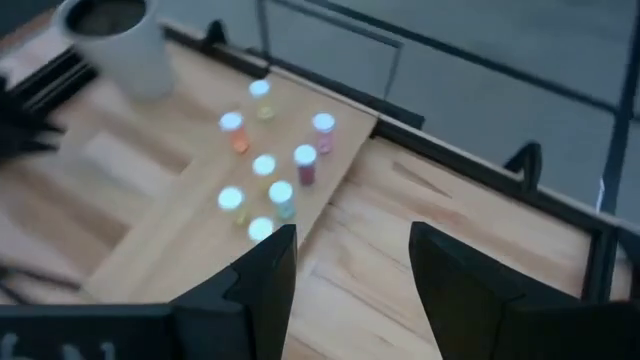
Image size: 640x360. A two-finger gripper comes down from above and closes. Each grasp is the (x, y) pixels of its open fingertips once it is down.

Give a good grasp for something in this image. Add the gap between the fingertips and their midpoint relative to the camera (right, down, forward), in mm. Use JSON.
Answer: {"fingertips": [[263, 206], [302, 198]], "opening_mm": 47, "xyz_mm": [-51, 27, 391]}

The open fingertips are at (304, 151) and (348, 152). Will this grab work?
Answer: No

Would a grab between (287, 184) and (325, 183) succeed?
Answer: No

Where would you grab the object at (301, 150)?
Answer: [[287, 168], [323, 167]]

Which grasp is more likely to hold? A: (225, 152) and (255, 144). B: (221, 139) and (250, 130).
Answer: B

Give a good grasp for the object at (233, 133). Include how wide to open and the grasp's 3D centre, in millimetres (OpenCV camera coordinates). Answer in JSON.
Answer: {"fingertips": [[217, 139], [253, 129]], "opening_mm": 48, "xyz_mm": [-121, -61, 437]}

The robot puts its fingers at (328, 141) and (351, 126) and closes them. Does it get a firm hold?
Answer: No

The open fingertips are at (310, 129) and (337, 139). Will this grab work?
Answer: Yes

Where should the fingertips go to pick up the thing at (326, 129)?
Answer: [[305, 135], [340, 136]]

